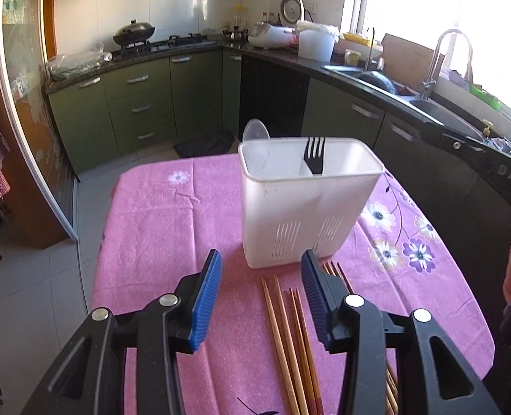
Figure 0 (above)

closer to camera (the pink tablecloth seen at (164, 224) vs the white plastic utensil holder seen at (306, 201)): The white plastic utensil holder.
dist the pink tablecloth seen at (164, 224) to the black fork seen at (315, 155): 9.7 inches.
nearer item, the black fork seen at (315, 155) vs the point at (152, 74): The black fork seen at (315, 155).
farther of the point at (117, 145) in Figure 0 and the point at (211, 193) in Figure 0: The point at (117, 145) in Figure 0.
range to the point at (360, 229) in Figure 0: 14.2 inches.
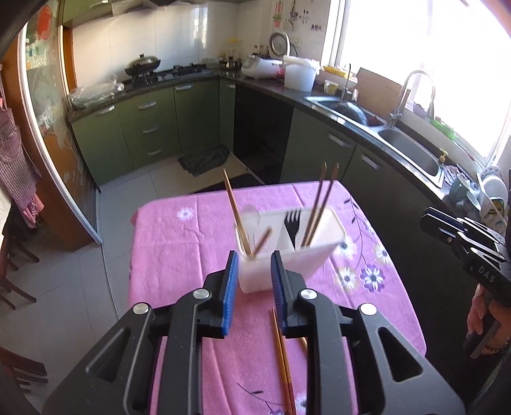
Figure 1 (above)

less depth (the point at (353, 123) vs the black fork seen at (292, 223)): The black fork seen at (292, 223).
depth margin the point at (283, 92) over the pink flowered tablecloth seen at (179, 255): 23.8 inches.
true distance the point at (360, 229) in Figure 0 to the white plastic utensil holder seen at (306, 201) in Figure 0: 7.7 inches.
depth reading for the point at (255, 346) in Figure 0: 9.2 inches.
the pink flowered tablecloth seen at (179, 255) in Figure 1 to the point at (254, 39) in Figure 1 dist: 78.8 inches.
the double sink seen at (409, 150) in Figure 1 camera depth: 31.6 inches.
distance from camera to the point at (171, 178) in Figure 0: 16.7 inches.
